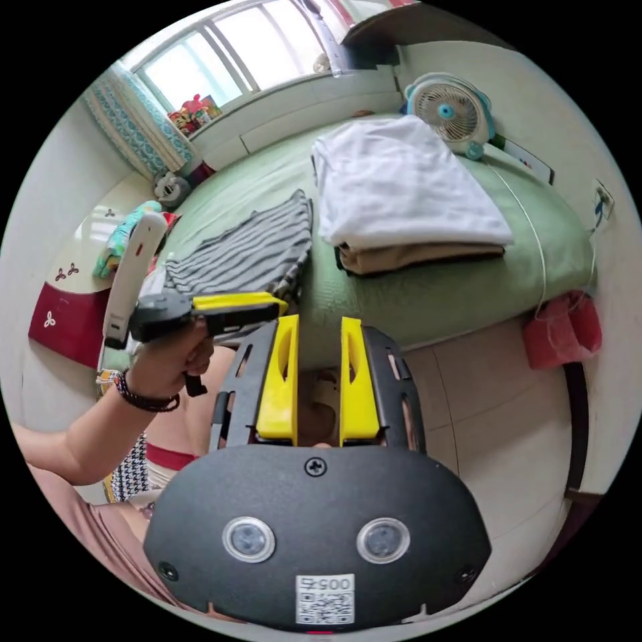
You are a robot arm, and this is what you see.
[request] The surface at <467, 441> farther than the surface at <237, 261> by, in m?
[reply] Looks like 0.083 m.
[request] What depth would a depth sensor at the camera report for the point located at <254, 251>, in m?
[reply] It's 0.445 m away.
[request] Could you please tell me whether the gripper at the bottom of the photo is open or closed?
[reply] It is open.
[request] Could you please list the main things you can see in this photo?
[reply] There is a bed with folded white and brown fabric, a striped grey cloth, a fan, a pink-red bin, a curtained window, and a person holding a yellow-and-black gripper.
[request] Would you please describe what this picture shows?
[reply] It is a fisheye view of a bedroom, where a person with a beaded bracelet holds a gripper device beside a green-covered bed with folded and laid-out fabric on it, with a second gripper in the foreground.
